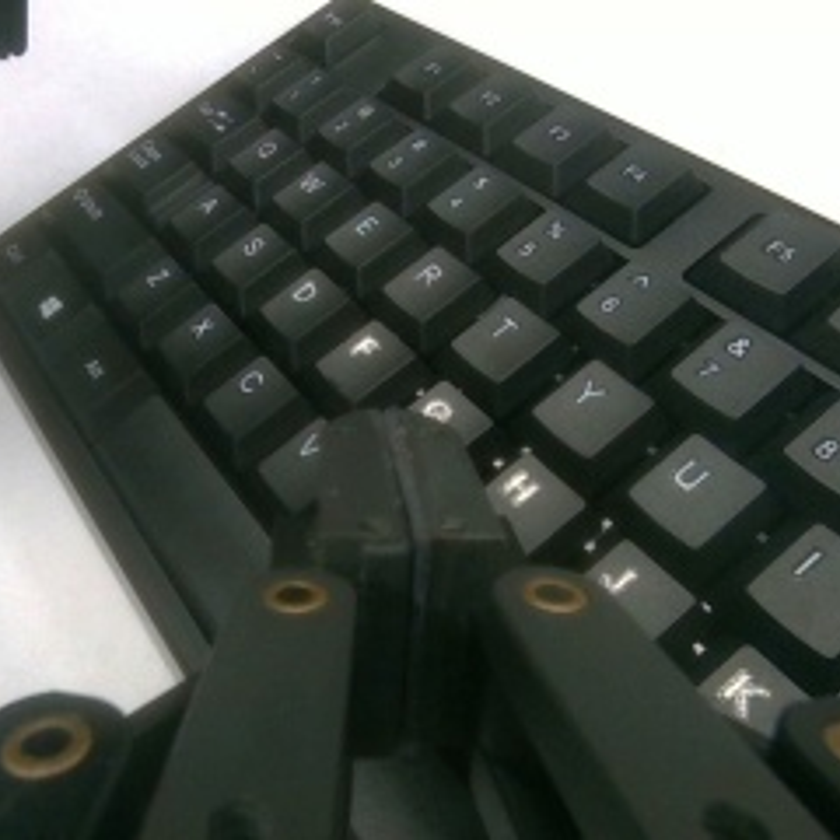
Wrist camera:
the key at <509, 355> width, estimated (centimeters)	1.7
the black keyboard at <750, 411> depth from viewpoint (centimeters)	10.9
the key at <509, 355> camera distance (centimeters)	12.4
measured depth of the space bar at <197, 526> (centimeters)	12.6
